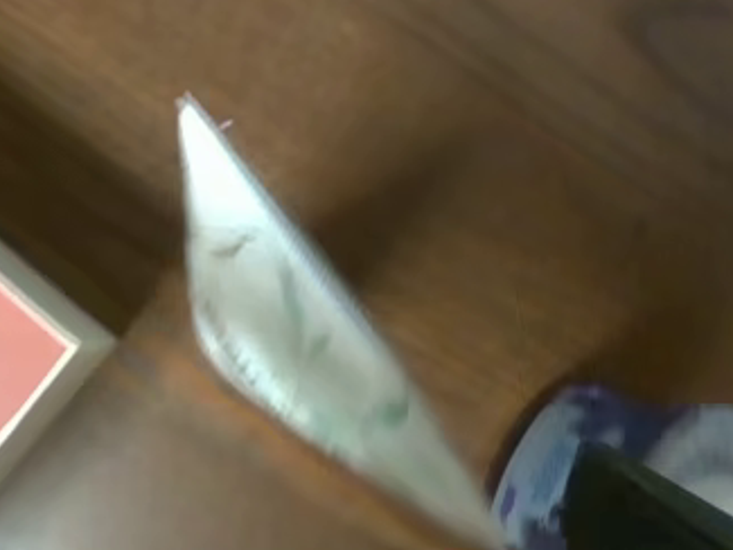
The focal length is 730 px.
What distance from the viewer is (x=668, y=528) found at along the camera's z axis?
8.0 centimetres

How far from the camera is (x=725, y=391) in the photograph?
13.66 inches

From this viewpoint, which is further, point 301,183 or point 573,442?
point 301,183

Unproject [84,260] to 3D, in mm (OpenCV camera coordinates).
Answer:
(-119, -6, 294)

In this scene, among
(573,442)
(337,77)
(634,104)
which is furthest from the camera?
(634,104)

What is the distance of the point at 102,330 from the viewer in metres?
0.286

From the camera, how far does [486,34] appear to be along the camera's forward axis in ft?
1.107

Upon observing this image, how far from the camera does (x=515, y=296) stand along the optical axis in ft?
1.088

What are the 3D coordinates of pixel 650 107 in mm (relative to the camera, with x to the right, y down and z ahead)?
(123, -75, 350)

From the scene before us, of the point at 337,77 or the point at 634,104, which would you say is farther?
the point at 634,104

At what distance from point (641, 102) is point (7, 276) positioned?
27.9 centimetres

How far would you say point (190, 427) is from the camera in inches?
11.78

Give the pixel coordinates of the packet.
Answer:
(283, 334)

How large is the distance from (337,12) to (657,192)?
0.161 m

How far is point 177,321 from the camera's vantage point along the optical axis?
0.987 ft

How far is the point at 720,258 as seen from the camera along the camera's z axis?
0.351 m

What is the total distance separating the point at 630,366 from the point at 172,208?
0.206 meters

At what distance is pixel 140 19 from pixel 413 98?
12.6 centimetres
